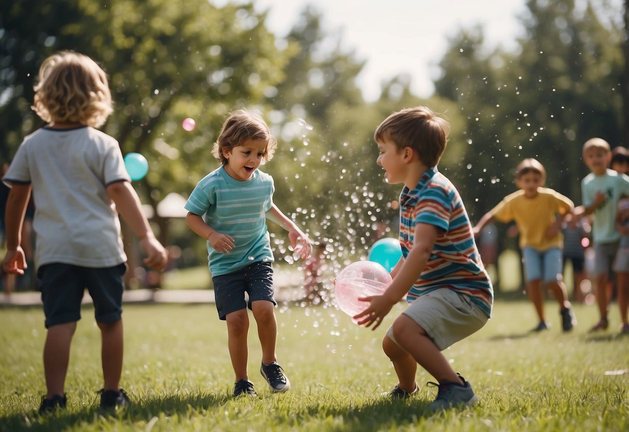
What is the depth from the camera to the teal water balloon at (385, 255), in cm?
548.0
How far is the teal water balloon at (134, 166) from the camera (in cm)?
751.2
